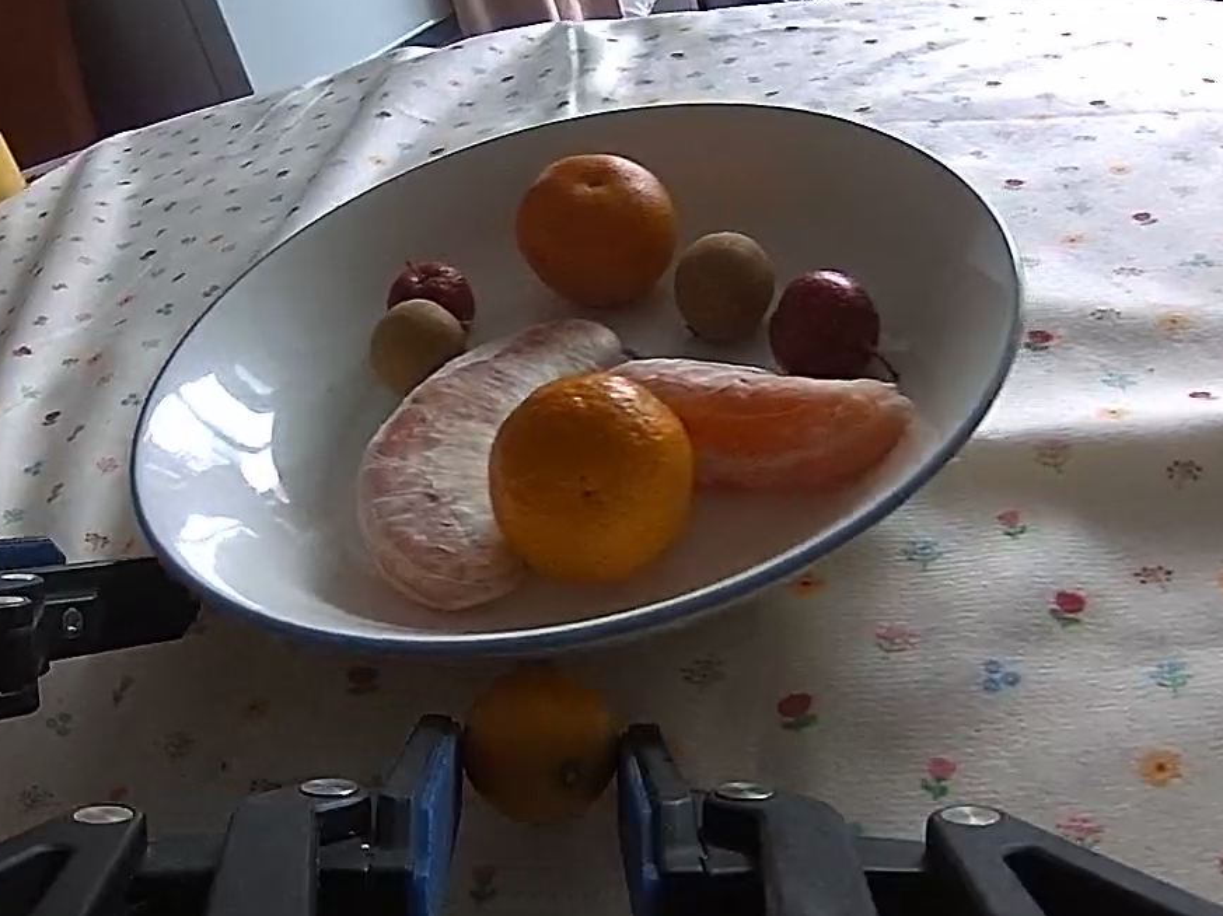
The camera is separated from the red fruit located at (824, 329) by 0.225 meters.
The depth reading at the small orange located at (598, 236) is 0.266 meters.
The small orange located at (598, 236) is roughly 0.042 meters across.
